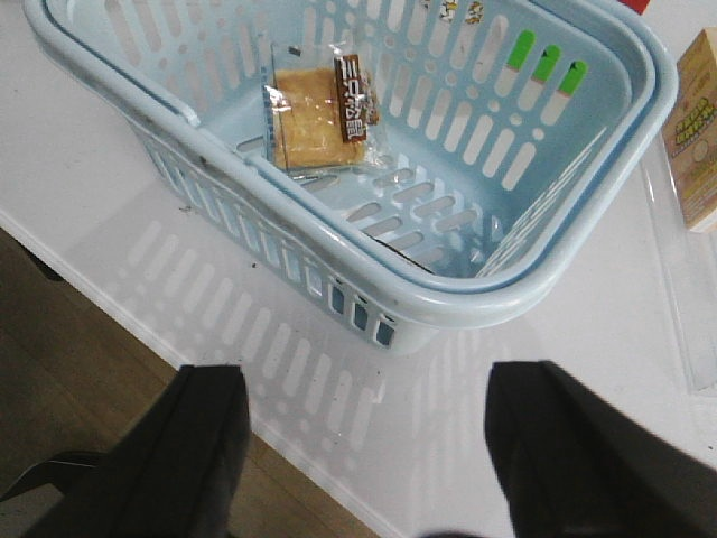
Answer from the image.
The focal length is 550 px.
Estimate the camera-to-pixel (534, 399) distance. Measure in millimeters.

Somewhere near 102 mm.

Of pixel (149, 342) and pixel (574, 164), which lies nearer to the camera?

Going with pixel (574, 164).

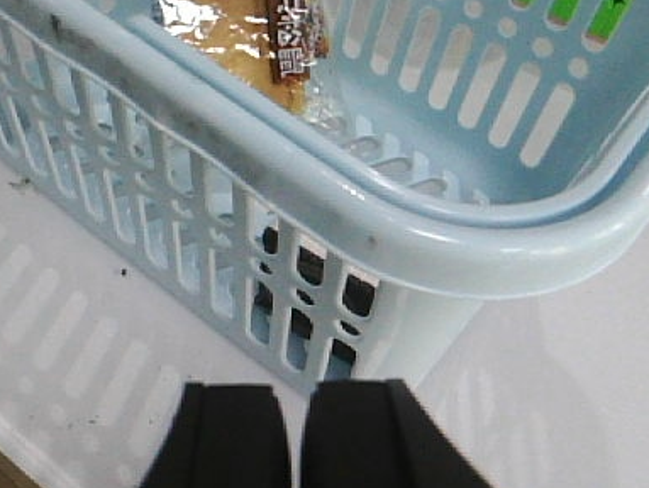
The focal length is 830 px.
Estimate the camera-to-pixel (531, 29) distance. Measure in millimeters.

Somewhere near 386 mm.

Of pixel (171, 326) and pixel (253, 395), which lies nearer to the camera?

Going with pixel (253, 395).

